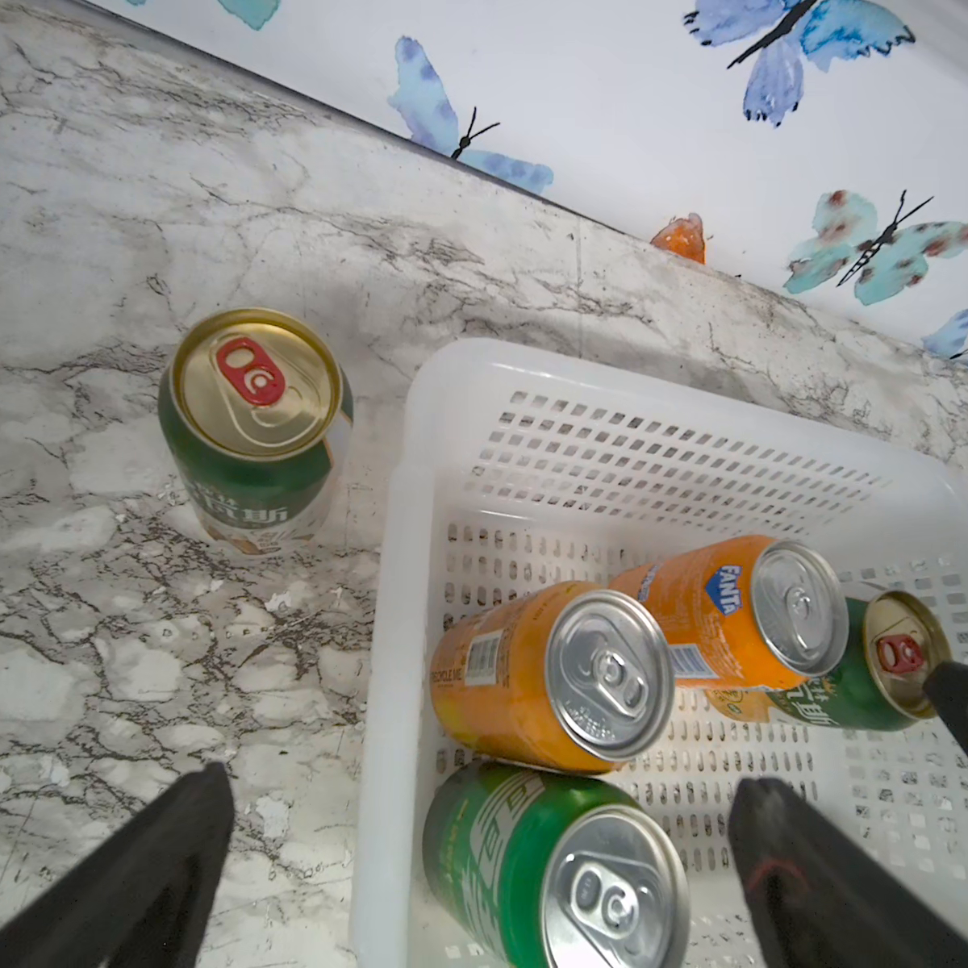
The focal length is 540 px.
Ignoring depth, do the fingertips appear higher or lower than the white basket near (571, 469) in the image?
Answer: Lower.
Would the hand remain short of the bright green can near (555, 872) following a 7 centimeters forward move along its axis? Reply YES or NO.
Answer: NO.
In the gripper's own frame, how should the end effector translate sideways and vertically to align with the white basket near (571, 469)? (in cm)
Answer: 5.0 right / 3.4 down
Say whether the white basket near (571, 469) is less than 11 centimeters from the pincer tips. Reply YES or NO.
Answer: NO.
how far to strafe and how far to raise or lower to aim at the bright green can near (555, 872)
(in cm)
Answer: 2.3 right / 8.2 down
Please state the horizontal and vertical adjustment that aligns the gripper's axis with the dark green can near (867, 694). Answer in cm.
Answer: 17.1 right / 9.3 down
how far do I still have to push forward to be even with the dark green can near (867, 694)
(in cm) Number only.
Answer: 11.3
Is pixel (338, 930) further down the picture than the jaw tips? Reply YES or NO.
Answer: YES.
